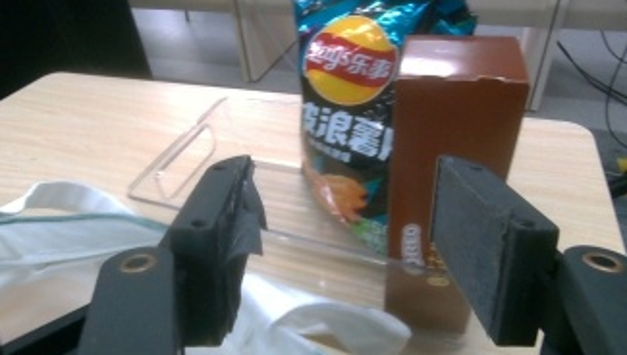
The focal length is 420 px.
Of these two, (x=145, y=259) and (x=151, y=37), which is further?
(x=151, y=37)

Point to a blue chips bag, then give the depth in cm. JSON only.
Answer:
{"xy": [344, 101], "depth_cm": 27.5}

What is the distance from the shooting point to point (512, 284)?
7.3 centimetres

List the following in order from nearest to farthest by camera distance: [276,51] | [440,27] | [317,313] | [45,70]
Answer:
1. [317,313]
2. [440,27]
3. [45,70]
4. [276,51]

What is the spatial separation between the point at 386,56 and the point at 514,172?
229 millimetres

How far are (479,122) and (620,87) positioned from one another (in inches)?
74.99

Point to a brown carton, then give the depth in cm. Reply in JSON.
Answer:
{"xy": [456, 120], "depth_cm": 17.8}

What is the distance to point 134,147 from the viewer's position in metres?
0.498

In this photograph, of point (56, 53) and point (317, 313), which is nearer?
point (317, 313)

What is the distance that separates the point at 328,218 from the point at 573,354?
0.320 metres

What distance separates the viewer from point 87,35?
144.9 cm

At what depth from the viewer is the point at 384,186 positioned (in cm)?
28.1

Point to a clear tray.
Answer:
(186,153)

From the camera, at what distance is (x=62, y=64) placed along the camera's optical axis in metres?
1.485

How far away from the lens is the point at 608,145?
1.418 meters

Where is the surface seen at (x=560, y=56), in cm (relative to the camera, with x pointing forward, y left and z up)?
(189.4, -111.8, 54.7)

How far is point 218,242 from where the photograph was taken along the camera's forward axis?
0.073 meters

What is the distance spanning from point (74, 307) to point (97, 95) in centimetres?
41.2

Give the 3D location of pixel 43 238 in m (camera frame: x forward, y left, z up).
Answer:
(0.206, 0.134, -0.030)

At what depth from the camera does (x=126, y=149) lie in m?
0.497
